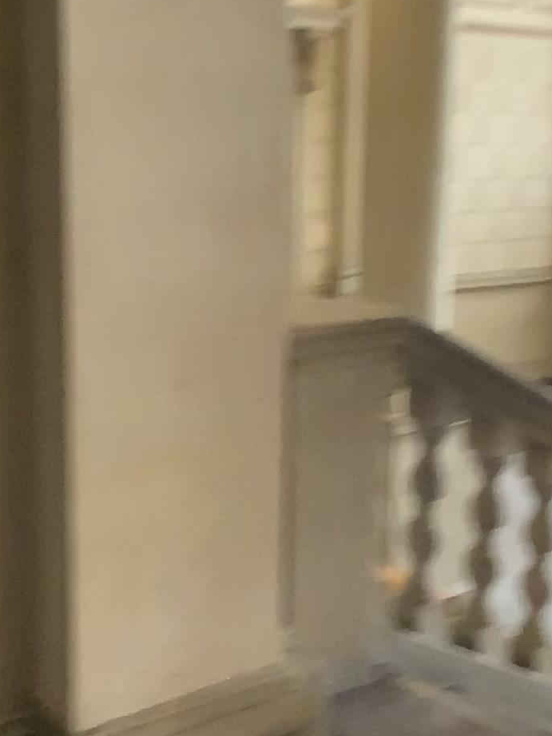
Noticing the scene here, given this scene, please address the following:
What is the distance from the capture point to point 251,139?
104 inches

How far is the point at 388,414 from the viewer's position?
3459 mm

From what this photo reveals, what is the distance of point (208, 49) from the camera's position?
2557 millimetres

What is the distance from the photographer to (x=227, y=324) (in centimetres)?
269

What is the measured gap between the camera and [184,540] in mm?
2699

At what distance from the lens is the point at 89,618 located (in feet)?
8.50

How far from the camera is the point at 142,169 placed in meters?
2.49

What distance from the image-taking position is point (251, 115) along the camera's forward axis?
2637 mm

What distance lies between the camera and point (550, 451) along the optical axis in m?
4.01

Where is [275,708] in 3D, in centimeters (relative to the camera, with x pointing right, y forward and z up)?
(0, 286, -77)

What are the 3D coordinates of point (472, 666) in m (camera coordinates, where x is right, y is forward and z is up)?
(0.58, 3.74, -0.88)

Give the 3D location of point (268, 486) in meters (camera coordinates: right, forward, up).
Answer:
(-0.02, 2.83, -0.26)
